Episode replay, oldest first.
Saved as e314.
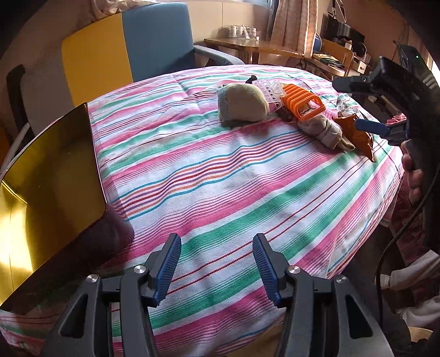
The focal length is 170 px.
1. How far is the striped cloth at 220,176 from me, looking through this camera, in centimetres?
17.9 cm.
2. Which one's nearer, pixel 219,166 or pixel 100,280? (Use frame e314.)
Pixel 100,280.
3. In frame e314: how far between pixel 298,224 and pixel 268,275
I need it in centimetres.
8.6 cm.
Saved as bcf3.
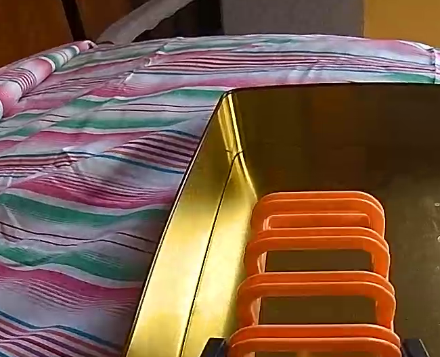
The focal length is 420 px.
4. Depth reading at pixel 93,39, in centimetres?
128.4 cm.
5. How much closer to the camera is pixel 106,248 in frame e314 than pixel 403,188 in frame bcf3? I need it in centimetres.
13.2 cm.
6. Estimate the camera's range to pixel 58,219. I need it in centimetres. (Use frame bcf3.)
30.1 cm.
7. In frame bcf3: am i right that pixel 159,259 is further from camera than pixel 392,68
Nope.
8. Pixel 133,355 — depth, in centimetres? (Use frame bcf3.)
14.3 cm.
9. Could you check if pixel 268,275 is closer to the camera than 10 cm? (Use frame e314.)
Yep.
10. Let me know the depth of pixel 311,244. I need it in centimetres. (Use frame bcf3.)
13.3 cm.
